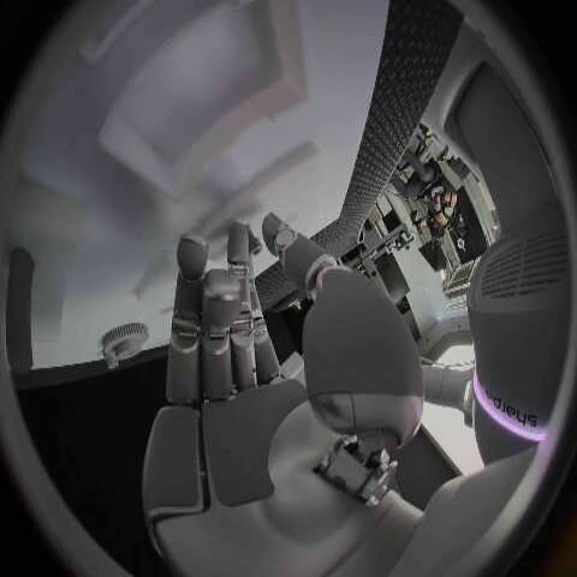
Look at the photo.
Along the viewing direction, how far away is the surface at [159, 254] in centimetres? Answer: 9.7
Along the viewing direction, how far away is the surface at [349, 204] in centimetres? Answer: 23.7
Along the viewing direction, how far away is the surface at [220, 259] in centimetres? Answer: 15.4
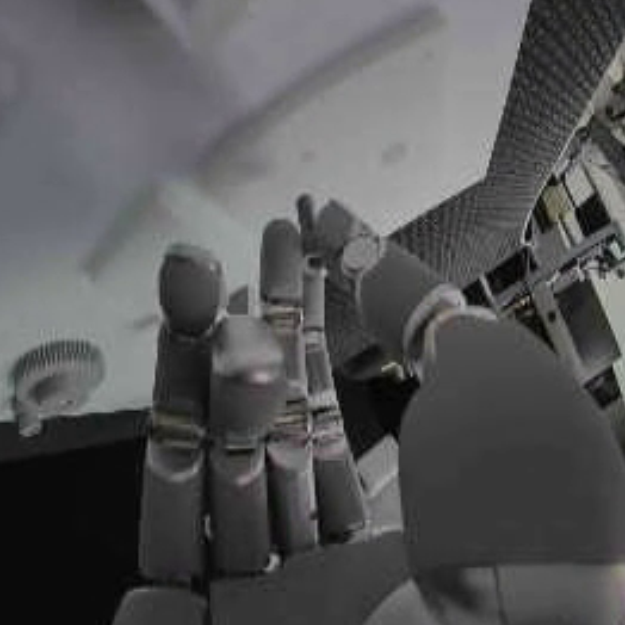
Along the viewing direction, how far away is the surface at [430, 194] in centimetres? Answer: 23.2
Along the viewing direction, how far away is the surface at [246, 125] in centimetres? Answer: 12.0
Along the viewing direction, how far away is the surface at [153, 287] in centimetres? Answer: 17.9
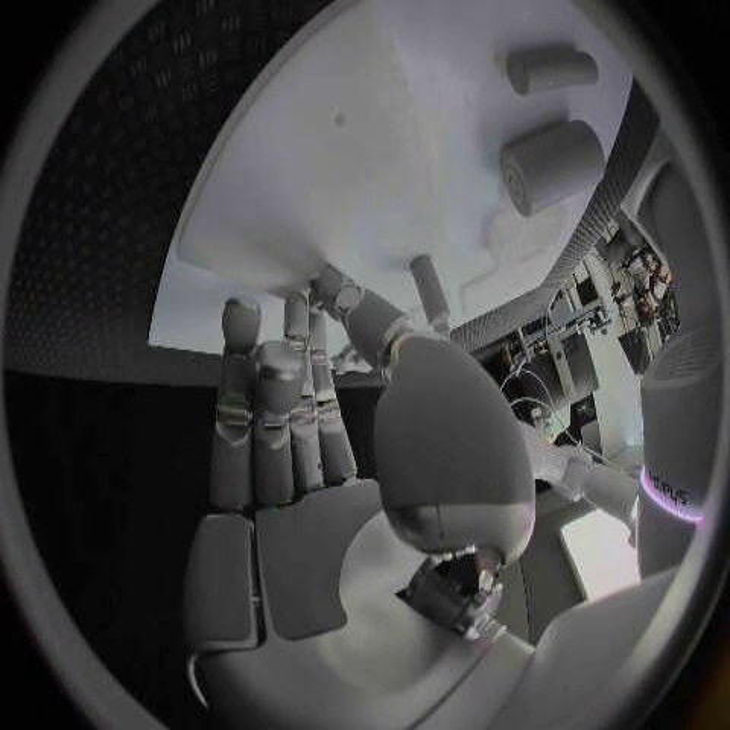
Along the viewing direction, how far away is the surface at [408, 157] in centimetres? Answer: 7.4
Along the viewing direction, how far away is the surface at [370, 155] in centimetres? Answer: 7.0
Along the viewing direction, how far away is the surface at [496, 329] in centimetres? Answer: 51.9
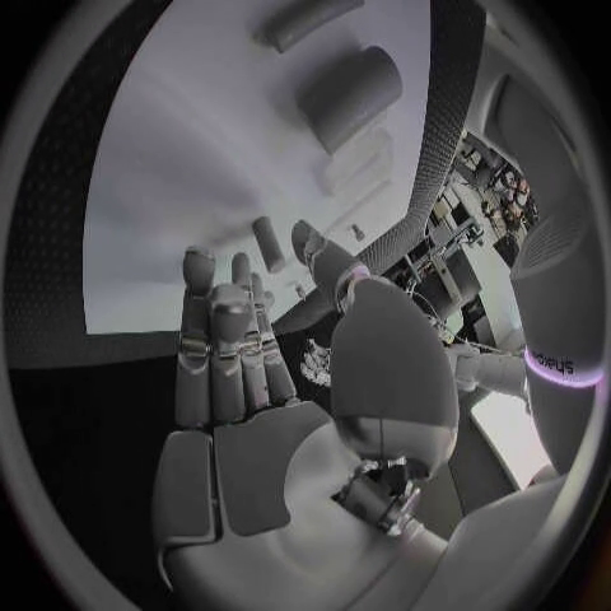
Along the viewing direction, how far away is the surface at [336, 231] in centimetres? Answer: 23.1
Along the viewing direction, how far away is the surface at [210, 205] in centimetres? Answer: 10.5
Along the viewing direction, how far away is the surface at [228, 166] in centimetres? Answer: 9.1
